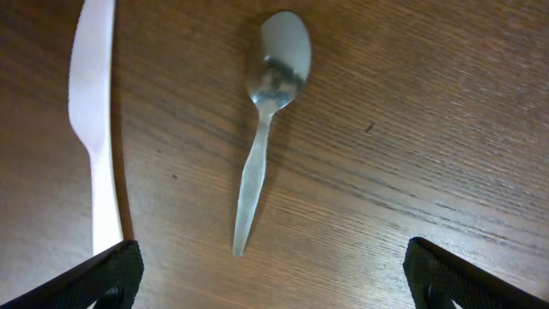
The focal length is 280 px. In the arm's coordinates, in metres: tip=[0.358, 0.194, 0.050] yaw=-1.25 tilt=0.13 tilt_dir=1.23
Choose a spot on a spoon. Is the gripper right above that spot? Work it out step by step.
Spoon: at (279, 56)
Spot straight below the gripper: (285, 178)
Error right in the image ≈ -0.004 m
Error up in the image ≈ 0.062 m
Image right, in the arm's axes = (cos(yaw), sin(yaw)) = (cos(-1.25), sin(-1.25)) = (0.315, -0.949)
Image up, in the arm's axes = (-sin(yaw), cos(yaw)) = (0.949, 0.315)
Move = error right × image right + error up × image up = -0.004 × (0.315, -0.949) + 0.062 × (0.949, 0.315) = (0.058, 0.023) m
Goal = tip + move = (0.358, 0.194) + (0.058, 0.023) = (0.416, 0.217) m
Distance to move = √(0.058² + 0.023²) = 0.062 m
Lined up (within 0.02 m)? 0.062 ≥ 0.02, so no
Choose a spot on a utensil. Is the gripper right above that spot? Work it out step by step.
Utensil: at (92, 47)
Spot straight below the gripper: (285, 178)
Error right in the image ≈ -0.093 m
Error up in the image ≈ 0.066 m
Image right, in the arm's axes = (cos(yaw), sin(yaw)) = (cos(-1.25), sin(-1.25)) = (0.315, -0.949)
Image up, in the arm's axes = (-sin(yaw), cos(yaw)) = (0.949, 0.315)
Move = error right × image right + error up × image up = -0.093 × (0.315, -0.949) + 0.066 × (0.949, 0.315) = (0.033, 0.109) m
Goal = tip + move = (0.358, 0.194) + (0.033, 0.109) = (0.391, 0.303) m
Distance to move = √(0.033² + 0.109²) = 0.114 m
Lined up (within 0.02 m)? 0.114 ≥ 0.02, so no
